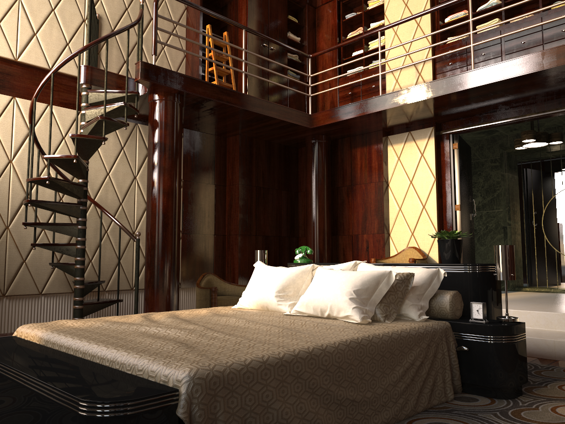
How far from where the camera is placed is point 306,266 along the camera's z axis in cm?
283

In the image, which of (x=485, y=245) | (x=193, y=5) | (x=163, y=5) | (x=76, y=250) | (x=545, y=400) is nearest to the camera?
(x=545, y=400)

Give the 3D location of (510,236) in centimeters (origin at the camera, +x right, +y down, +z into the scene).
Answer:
(299, 32, 642)

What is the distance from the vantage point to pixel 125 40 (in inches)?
205

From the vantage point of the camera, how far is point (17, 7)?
4462 mm

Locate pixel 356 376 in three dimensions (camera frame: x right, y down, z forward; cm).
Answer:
(29, 64, 189)

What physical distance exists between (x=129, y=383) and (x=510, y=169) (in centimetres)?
632

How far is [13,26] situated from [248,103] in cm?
224

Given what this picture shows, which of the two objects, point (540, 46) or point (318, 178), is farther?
point (318, 178)

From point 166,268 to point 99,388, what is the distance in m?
2.97

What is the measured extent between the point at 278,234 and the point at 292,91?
1.87m

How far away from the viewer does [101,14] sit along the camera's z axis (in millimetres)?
5042

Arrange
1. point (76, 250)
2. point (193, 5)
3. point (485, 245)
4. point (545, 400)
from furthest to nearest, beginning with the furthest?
point (485, 245) > point (193, 5) > point (76, 250) > point (545, 400)

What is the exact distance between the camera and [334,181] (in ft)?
20.4

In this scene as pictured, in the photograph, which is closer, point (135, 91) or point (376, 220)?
point (135, 91)

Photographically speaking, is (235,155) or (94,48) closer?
(94,48)

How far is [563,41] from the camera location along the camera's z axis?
4.59 m

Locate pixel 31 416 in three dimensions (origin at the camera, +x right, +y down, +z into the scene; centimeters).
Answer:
(-77, 63, 150)

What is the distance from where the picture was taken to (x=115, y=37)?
5.15 m

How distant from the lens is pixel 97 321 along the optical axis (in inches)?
93.5

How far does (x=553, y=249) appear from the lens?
622 centimetres

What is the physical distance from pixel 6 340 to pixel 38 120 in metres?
2.91

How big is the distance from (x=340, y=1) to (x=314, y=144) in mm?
2139
